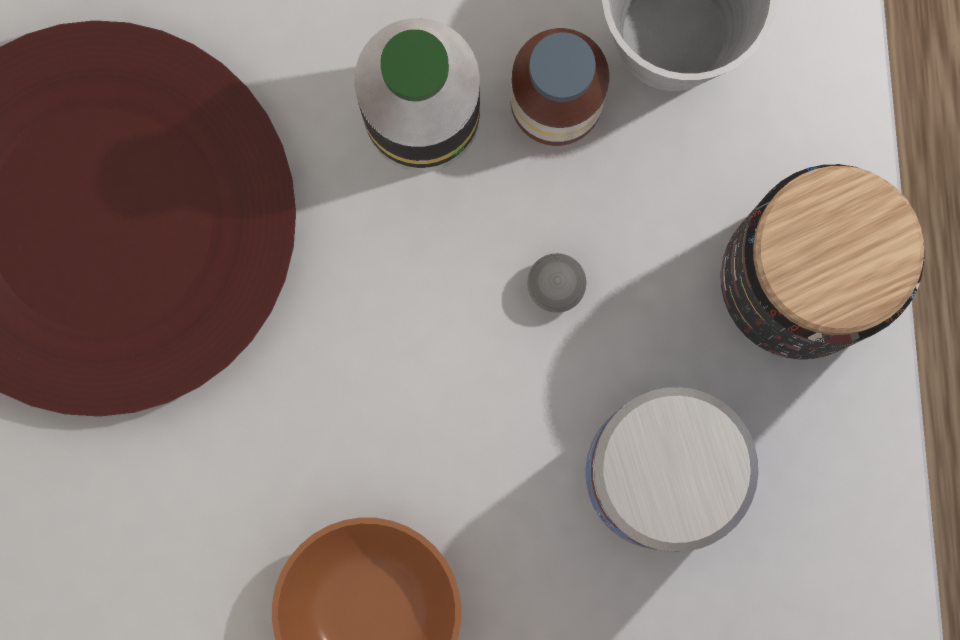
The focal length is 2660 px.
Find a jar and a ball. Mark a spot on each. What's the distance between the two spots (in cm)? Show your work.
Jar: pixel (822, 262), depth ≈ 116.3 cm
Ball: pixel (556, 283), depth ≈ 128.0 cm
Difference across the image ≈ 11.3 cm
Depth difference = 128.0 - 116.3 = 11.7 cm
Total distance = √(difference across the image² + depth difference²) = √(11.3² + 11.7²) = 16.3 cm
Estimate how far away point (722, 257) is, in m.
1.31
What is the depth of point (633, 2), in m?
1.31
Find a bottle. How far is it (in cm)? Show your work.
Location: (558, 86)
Edge pixels: (511, 77), (605, 96)
Apparent size = √((605 - 511)² + (96 - 77)²) = 96 px
Real size ≈ 4.4 cm
Depth = focal length × real size / apparent size = 2660 × 4.4 / 96 = 121.9 cm
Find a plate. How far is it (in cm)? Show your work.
Location: (132, 218)
Edge pixels: (148, 27), (148, 408)
Apparent size = 408 - 27 = 381 px
Real size ≈ 18.7 cm
Depth = focal length × real size / apparent size = 2660 × 18.7 / 381 = 130.6 cm
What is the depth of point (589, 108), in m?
1.24
